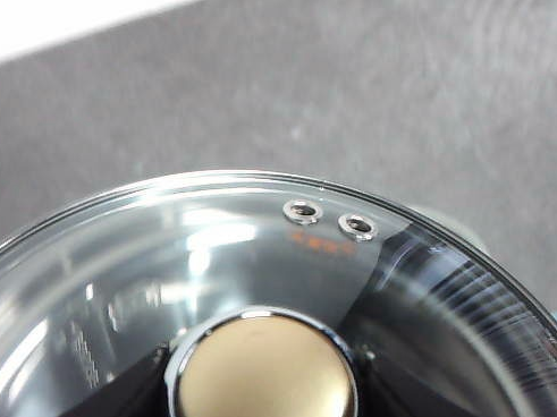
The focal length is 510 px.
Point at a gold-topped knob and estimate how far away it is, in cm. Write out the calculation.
Position in the image: (267, 393)
Opposite edges: (177, 402), (354, 402)
Span in the image = 354 − 177 = 177 px
True span ≈ 3.5 cm
Depth = focal length × true span / span in the image = 510 × 3.5 / 177 = 10.1 cm
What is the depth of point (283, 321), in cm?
11.2
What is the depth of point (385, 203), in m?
0.20
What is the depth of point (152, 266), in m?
0.18
